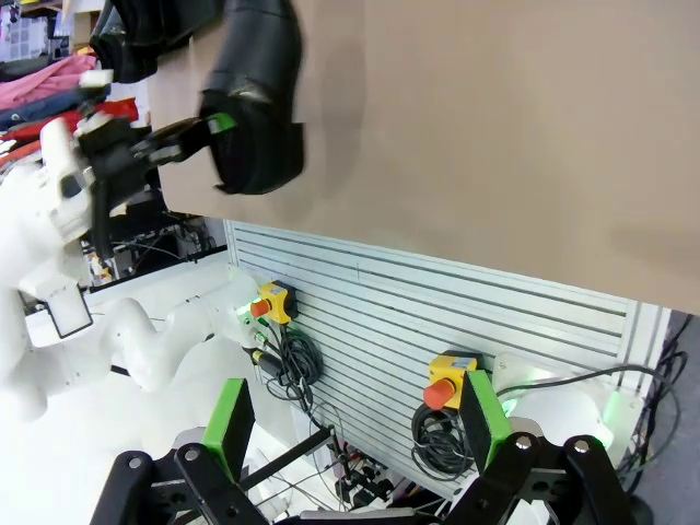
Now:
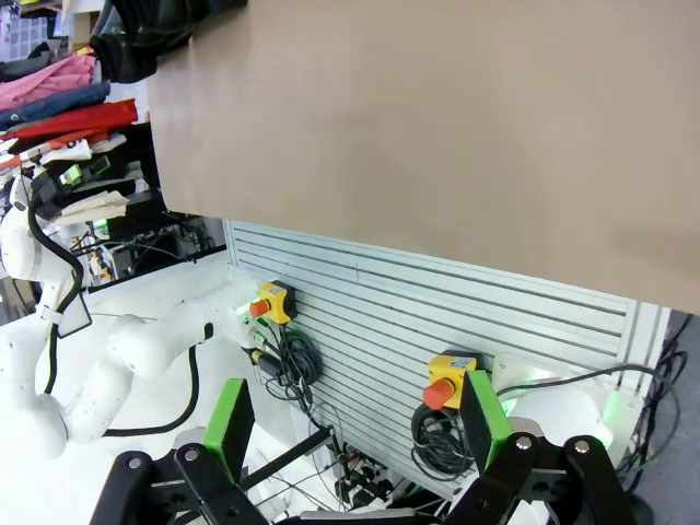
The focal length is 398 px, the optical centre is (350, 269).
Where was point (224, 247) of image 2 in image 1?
[225, 247]
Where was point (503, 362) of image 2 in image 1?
[504, 362]
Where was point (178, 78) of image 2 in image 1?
[179, 77]
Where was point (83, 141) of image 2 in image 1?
hidden
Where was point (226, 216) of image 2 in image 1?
[227, 216]
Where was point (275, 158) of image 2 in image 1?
hidden
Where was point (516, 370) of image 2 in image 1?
[517, 370]
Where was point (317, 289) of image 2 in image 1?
[318, 289]
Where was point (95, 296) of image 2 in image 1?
[96, 296]
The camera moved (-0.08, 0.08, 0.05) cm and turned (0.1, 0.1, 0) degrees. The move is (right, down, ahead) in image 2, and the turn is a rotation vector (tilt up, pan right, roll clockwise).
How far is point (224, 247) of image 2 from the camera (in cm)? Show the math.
In image 1: (225, 247)
Lens distortion: small
With the camera's turn undone = (225, 247) rotated by (-0.1, -0.1, 0) degrees = (224, 248)
Parallax in y = 248 - 247 = 1 px, too small to triangulate
Depth ≈ 137.9 cm
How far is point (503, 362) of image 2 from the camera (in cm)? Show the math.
In image 1: (504, 362)
Lens distortion: too large to triangulate
Depth ≈ 56.7 cm
